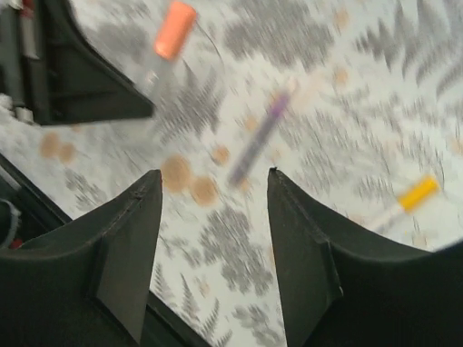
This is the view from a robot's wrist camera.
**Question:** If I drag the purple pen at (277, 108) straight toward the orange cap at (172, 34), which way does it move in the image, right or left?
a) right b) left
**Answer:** b

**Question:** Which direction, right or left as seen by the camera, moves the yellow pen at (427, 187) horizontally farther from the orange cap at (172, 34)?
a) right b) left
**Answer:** a

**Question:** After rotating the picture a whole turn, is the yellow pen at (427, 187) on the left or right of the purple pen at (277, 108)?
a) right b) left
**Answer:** a

